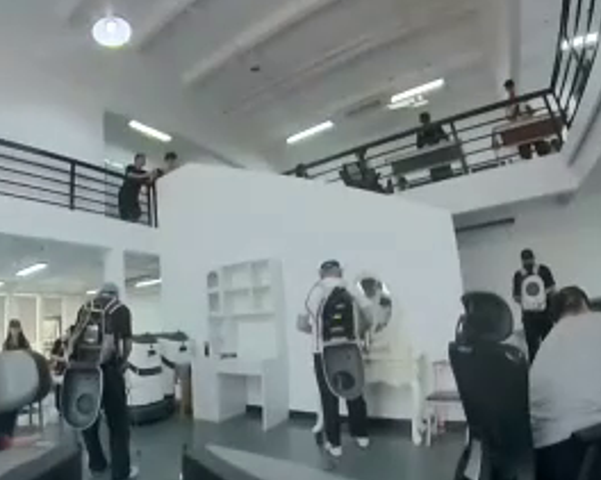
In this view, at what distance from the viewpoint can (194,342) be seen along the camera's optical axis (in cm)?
449.3

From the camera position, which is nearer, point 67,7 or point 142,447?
point 142,447

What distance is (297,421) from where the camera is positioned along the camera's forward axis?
12.129ft

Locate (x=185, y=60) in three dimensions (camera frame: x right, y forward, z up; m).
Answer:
(-2.011, 6.350, 3.684)

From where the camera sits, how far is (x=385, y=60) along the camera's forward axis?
7325mm

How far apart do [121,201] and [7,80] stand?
2710 mm

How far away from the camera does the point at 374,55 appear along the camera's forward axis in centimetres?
715.5

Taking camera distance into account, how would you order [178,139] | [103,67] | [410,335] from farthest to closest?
1. [178,139]
2. [103,67]
3. [410,335]

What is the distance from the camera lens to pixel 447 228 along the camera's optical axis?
3.811 meters

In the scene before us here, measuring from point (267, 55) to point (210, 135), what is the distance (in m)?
2.157

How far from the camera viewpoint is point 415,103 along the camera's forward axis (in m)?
8.243

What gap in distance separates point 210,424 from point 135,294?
4.609 meters

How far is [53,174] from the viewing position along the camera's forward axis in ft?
12.854

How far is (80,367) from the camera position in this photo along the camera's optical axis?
1.830 metres

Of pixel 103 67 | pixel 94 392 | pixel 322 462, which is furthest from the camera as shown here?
pixel 103 67

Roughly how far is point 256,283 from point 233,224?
90.7 cm

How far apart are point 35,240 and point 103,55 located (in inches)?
154.53

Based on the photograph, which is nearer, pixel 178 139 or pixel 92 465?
pixel 92 465

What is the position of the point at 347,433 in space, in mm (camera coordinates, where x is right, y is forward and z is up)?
(577, 3289, -1855)

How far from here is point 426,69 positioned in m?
7.605

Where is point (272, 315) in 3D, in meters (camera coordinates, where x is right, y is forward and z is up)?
(-0.308, 4.131, -0.888)

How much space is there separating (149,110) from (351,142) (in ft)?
16.669

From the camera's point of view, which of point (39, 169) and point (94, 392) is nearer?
point (94, 392)
